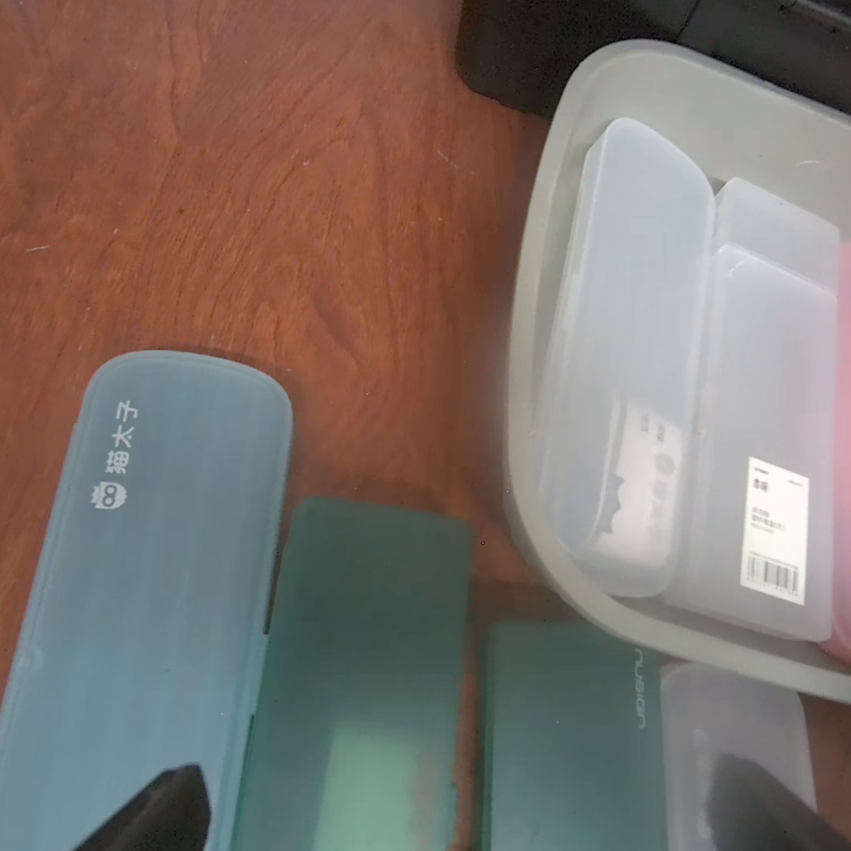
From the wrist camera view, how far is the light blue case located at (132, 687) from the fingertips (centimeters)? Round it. 14
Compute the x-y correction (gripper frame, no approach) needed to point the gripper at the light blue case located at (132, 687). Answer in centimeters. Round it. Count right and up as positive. (-11, -5)
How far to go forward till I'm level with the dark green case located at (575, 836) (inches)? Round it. 2
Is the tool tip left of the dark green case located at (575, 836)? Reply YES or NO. YES
